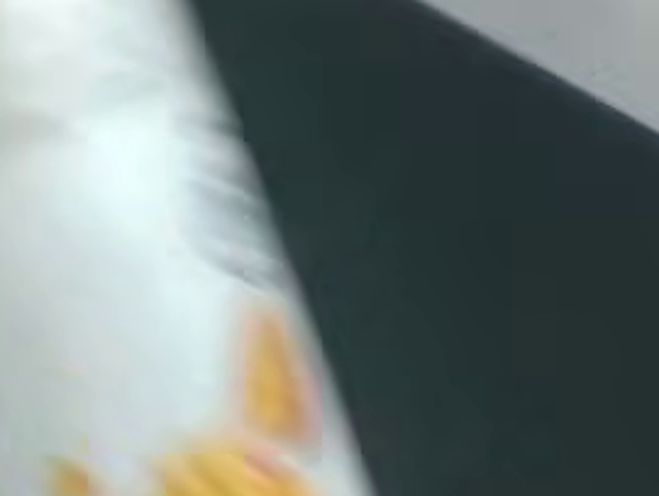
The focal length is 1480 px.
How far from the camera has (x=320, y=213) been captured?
564 mm

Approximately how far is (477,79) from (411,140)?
53 millimetres

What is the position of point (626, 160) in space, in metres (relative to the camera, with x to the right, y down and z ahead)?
(0.122, -0.036, 0.626)

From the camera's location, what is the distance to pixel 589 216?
0.598 m

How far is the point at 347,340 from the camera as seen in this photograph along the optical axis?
1.723ft

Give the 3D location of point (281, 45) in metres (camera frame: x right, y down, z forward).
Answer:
(-0.020, -0.084, 0.624)

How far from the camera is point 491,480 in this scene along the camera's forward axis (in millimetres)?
500

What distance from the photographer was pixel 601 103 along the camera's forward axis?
0.647m

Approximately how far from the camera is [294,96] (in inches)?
23.82

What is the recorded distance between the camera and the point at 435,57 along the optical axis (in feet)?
2.106

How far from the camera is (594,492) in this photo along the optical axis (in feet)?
1.662

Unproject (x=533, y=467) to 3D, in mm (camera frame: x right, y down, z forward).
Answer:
(69, 75, 507)

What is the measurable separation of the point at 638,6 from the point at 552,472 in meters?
0.210

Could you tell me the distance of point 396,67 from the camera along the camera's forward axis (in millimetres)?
631
